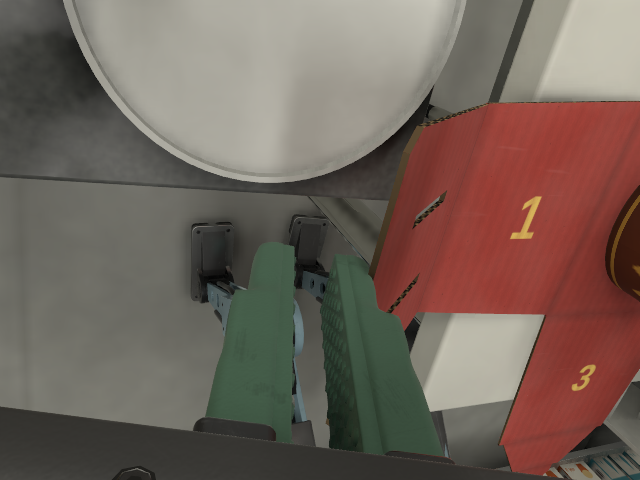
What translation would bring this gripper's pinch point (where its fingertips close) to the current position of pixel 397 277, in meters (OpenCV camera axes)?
(0.029, 0.001, 0.017)

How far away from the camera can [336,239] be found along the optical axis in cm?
128.9

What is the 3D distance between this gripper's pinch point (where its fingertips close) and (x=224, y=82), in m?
0.122

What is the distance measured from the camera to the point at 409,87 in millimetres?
269

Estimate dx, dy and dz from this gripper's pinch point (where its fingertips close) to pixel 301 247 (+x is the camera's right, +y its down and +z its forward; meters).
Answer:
(-0.040, 0.006, 1.057)

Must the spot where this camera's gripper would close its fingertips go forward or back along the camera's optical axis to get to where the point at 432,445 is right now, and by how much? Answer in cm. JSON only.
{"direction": "back", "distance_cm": 6.6}

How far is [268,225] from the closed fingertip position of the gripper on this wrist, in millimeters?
1052

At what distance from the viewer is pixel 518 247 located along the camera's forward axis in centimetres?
26.3

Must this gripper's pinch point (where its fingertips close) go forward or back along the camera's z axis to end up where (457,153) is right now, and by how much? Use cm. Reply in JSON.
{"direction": "forward", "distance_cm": 3.2}

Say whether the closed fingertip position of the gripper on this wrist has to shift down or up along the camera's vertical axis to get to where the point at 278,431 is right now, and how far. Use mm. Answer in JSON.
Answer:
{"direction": "down", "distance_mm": 20}

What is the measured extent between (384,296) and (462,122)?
6.4 cm

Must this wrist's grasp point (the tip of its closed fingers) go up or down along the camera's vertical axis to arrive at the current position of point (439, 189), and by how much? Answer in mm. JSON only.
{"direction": "up", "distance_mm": 29}

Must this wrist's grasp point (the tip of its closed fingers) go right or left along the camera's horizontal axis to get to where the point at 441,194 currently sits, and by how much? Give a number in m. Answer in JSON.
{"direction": "right", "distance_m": 0.048}

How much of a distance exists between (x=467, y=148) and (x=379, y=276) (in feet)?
0.273

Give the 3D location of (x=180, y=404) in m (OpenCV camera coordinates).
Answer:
(-0.370, 0.436, 1.352)

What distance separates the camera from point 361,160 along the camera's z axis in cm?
29.4

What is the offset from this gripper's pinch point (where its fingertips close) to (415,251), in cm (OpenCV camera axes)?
(3.8, -0.7, 2.9)

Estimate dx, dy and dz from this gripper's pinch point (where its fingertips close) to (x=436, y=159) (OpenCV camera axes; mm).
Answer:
(39, -36, 3)

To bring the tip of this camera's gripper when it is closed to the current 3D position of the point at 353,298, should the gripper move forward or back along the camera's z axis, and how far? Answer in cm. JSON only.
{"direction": "back", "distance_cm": 2.6}

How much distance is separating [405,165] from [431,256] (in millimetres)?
102
